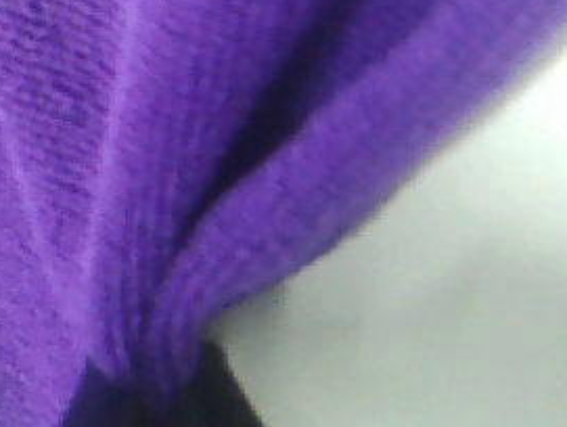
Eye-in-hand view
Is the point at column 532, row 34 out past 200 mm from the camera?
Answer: no
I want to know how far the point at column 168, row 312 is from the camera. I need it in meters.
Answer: Estimated at 0.106 m.
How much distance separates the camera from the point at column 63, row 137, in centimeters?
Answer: About 10.7 cm.
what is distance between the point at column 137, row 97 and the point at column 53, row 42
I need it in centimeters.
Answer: It comes to 1.2 cm.
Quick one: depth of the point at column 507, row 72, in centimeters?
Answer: Around 9.1 cm.
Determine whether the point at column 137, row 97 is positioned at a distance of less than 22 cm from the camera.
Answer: yes
